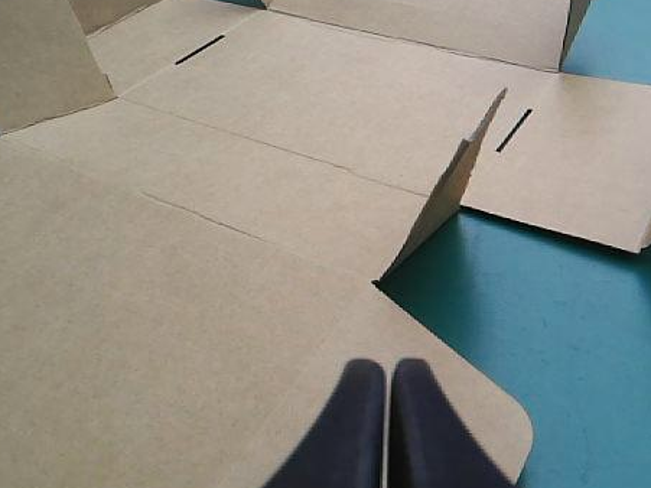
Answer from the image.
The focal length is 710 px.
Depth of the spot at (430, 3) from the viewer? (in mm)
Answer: 617 mm
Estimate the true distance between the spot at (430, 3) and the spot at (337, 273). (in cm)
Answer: 33.9 cm
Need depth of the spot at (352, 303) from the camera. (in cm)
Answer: 36.2 cm
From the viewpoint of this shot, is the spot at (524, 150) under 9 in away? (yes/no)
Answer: no
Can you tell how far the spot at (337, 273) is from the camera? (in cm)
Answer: 38.0 cm
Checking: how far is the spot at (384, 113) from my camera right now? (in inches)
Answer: 19.7 in
